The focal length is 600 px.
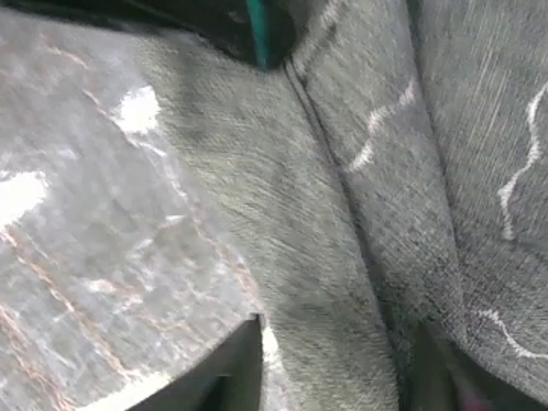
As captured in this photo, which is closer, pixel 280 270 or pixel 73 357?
pixel 280 270

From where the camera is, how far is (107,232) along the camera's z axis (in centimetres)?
19.6

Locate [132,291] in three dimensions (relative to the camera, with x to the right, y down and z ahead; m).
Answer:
(-0.045, 0.028, 0.198)

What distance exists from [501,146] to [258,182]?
66 millimetres

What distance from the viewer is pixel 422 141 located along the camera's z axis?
6.00 inches

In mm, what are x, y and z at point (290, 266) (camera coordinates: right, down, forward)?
(5, 17, 163)

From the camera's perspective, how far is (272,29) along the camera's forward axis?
0.474 feet

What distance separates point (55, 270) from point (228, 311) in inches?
2.39

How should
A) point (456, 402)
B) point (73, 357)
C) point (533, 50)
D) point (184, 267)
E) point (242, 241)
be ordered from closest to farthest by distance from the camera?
point (456, 402) < point (533, 50) < point (242, 241) < point (184, 267) < point (73, 357)

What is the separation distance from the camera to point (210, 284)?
0.189m

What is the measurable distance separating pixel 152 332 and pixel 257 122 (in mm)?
83

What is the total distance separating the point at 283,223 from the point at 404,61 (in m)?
0.053

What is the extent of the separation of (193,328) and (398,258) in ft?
0.243

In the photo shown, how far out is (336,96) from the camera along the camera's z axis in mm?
154

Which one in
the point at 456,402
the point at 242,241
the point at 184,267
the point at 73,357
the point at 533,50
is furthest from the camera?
the point at 73,357

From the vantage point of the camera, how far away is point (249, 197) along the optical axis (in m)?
0.164

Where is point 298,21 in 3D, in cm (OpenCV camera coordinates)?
(0.6, -4.6, 15.3)

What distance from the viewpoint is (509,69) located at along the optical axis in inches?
5.89

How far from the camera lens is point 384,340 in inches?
6.27

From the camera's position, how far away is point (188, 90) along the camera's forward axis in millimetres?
167

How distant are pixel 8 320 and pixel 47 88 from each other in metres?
0.083

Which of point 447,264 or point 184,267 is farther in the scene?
point 184,267
